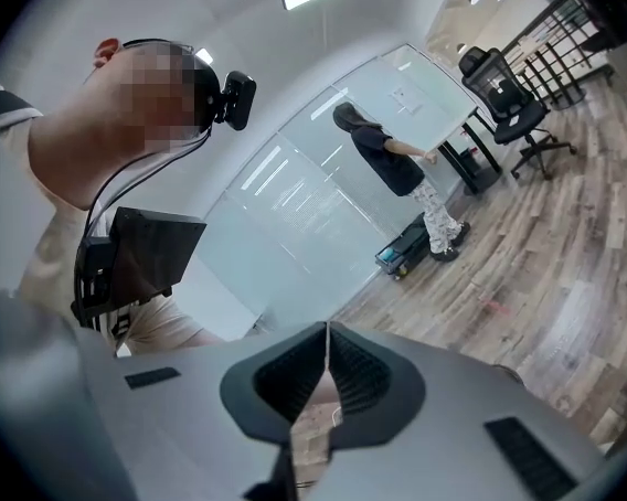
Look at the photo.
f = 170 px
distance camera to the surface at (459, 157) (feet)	4.9
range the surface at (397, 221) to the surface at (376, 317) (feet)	4.2
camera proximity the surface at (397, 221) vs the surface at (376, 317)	surface at (376, 317)
